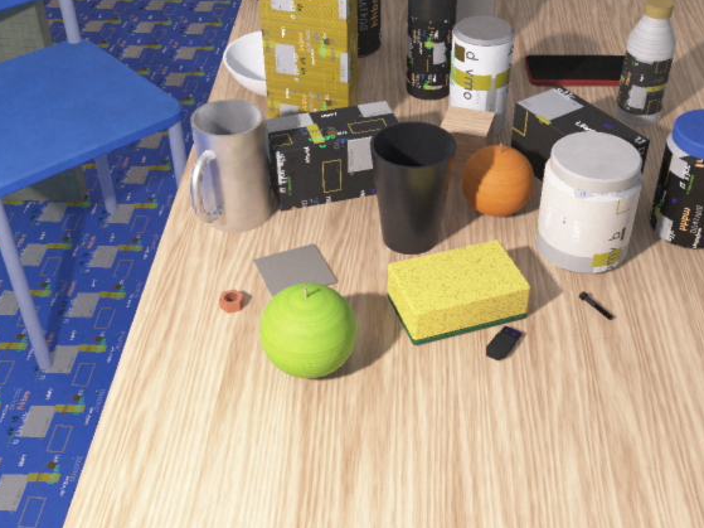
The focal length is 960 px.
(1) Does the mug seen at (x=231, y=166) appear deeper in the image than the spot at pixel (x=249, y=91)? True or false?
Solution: False.
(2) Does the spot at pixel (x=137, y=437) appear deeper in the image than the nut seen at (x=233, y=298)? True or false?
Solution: False.
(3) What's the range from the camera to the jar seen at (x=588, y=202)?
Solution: 83.6 centimetres.
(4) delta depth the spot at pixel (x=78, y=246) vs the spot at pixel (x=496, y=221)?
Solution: 135.7 centimetres.
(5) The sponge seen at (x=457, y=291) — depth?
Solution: 81.9 centimetres.
